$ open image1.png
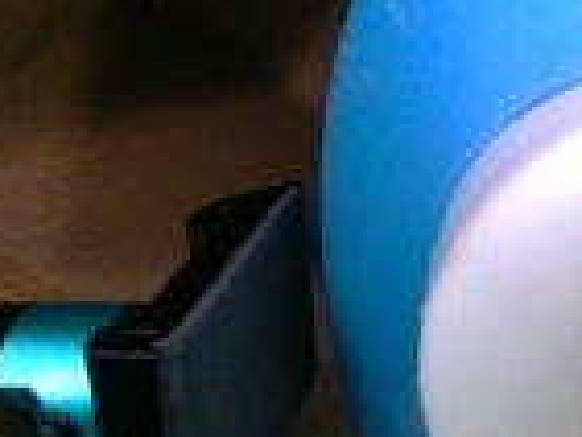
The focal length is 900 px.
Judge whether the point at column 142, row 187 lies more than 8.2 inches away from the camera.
No.
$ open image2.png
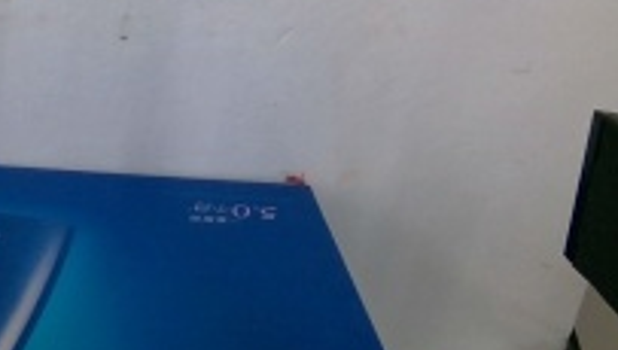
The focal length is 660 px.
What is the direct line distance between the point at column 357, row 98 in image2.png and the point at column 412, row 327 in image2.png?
About 4.7 inches.
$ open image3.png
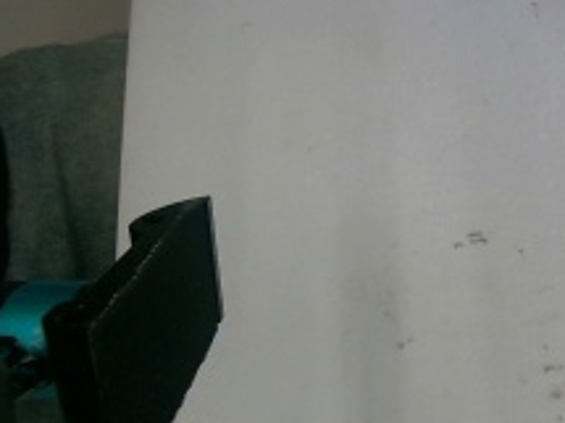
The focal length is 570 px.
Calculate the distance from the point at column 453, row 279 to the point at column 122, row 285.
About 7.9 inches.
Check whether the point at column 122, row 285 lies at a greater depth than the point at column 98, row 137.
No.
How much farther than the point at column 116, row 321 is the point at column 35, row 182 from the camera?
About 12.6 inches.
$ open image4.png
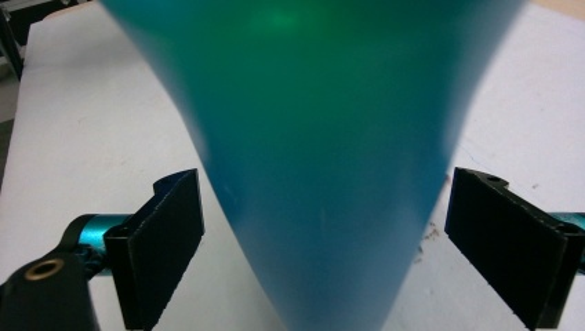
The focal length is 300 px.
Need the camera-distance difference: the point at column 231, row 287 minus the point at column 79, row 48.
About -7.4 inches.
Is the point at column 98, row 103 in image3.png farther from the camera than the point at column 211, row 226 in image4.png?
Yes.
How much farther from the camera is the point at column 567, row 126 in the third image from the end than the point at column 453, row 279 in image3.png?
1.8 inches.
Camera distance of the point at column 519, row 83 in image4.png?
About 9.2 inches.
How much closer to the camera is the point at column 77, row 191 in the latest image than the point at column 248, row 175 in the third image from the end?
2.4 inches.
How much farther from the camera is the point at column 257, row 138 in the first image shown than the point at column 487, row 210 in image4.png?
4.4 inches.
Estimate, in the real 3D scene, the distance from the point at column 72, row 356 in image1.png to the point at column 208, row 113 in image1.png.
About 4.7 inches.
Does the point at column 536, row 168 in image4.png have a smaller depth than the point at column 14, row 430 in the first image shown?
No.
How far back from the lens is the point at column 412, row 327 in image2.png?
About 12.8 inches.
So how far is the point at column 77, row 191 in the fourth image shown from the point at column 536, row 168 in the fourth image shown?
About 12.1 inches.
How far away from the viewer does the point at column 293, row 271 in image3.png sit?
About 10.3 inches.
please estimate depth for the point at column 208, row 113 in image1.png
About 7.5 inches.
